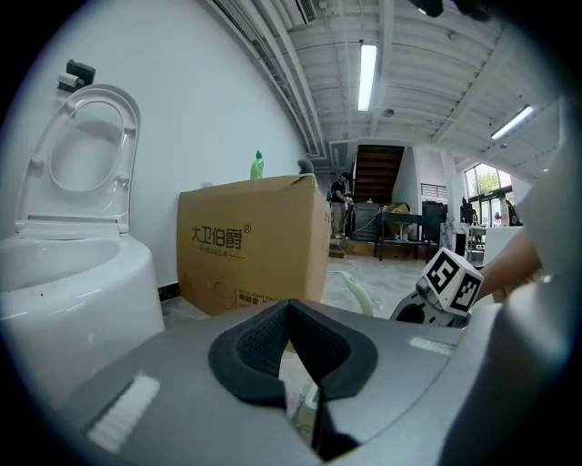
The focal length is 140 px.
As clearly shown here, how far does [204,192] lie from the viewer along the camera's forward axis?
1.936 ft

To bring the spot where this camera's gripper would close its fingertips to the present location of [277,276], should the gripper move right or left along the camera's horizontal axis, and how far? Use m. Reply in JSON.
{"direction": "left", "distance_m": 0.052}

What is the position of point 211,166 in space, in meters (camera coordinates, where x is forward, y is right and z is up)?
(0.887, -0.591, 0.498)

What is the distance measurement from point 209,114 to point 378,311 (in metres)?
1.790

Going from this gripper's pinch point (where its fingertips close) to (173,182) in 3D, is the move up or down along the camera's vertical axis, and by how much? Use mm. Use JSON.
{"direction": "up", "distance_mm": 351}

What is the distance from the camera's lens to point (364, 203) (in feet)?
9.003

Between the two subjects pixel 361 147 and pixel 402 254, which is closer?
pixel 402 254

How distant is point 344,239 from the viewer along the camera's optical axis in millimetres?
2897

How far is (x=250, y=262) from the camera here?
0.488 meters

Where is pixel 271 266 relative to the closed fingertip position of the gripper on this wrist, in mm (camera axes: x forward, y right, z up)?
(353, -74, -62)

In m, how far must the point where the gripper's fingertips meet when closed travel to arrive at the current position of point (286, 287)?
0.363

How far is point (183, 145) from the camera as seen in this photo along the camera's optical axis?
2.123ft

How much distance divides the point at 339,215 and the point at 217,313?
3214mm

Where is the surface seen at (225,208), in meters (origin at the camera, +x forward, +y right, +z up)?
(0.530, -0.269, 0.098)

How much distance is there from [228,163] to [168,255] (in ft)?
2.780

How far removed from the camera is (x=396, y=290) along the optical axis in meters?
0.941

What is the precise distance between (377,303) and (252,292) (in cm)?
83.2

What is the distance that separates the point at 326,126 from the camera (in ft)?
8.452

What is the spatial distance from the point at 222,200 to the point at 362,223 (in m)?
2.883

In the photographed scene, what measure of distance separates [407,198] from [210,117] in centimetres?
405.9

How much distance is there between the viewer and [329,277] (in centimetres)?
134.6

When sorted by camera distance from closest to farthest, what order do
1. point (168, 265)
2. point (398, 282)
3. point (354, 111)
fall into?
point (168, 265) → point (398, 282) → point (354, 111)

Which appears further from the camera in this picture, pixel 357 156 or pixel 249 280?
pixel 357 156

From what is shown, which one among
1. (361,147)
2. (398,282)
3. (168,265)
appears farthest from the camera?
(361,147)

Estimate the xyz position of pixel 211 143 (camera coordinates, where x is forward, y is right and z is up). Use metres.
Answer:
(0.843, -0.595, 0.672)

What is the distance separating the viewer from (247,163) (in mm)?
1280

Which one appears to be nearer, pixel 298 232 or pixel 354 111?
pixel 298 232
